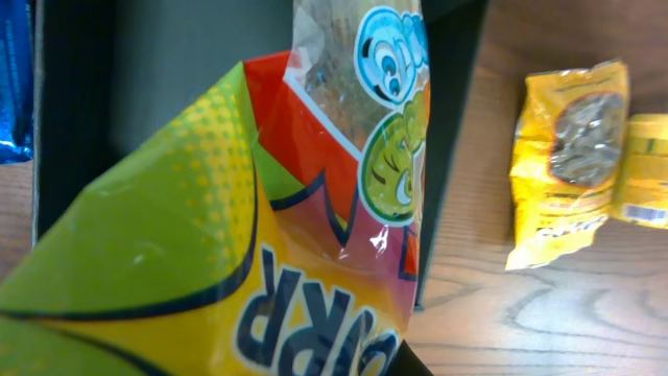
The snack bag located at x=209, y=240 — depth, in millimeters?
54 millimeters.
The spot at pixel x=598, y=117 — depth, in millimeters?
264 millimeters.
The spot at pixel x=490, y=81 — depth, in millimeters?
270 millimeters.
The spot at pixel x=548, y=324 — depth, in millimeters?
342 millimeters.
The spot at pixel x=170, y=230 — depth, in millimeters?
52 millimeters.
The spot at pixel x=105, y=150 — depth, in millimeters?
210 millimeters.
Report the depth value at the spot at pixel x=618, y=74. [millimeters]
276 millimeters.
quick q: the spot at pixel x=626, y=170 under 400 millimeters from the cam? Write 1 for yes and 0 for no.
1
